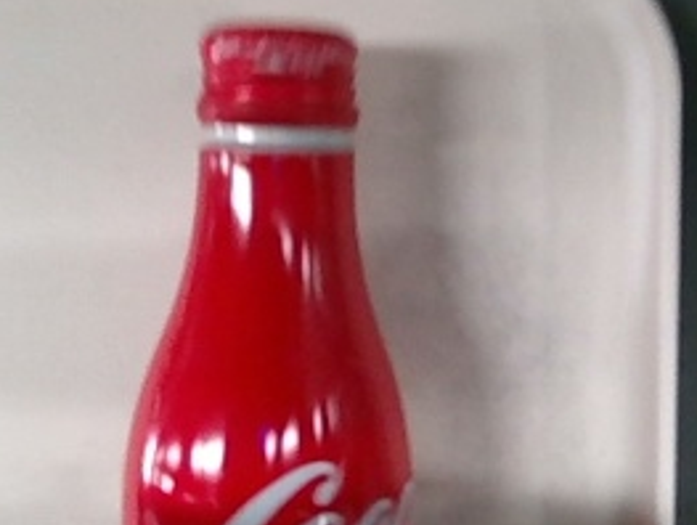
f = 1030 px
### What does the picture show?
A shiny red Coca-Cola bottle with a red cap lies against a pale, tray-like surface with a rounded corner.

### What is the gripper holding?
No gripper is visible.

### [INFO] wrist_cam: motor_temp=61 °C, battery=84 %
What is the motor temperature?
61 °C

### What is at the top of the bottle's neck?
It is a red screw cap.

### Distance from camera to point (435,67) minus distance to point (292,86): what is it? Round it.
3 centimetres

### For this image, determine the depth of the coke bottle near (271,499). Round it.
17 centimetres

